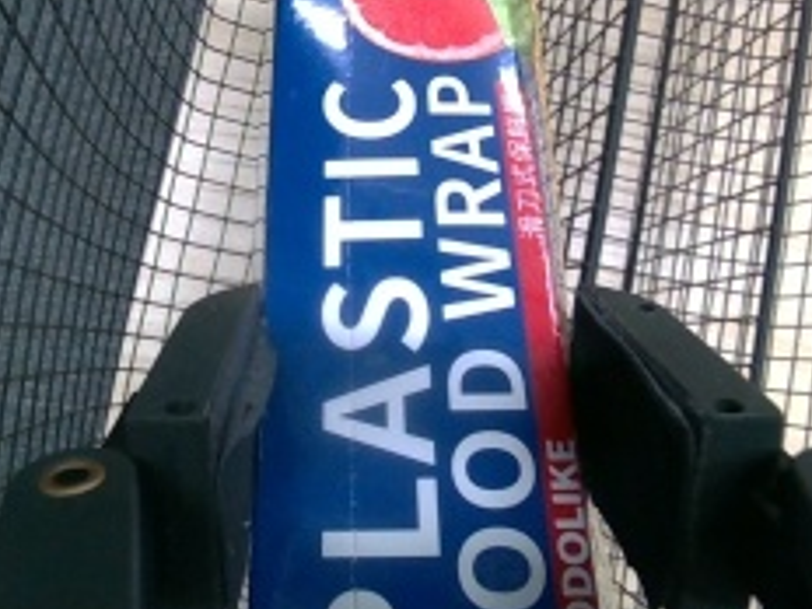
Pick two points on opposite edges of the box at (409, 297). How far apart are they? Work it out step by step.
Physical size: about 3.9 cm
Opposite edges: (267, 297), (558, 297)
Size in pixels = 558 - 267 = 291 px
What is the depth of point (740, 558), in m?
0.07
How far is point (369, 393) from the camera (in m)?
0.10
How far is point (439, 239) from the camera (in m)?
0.11
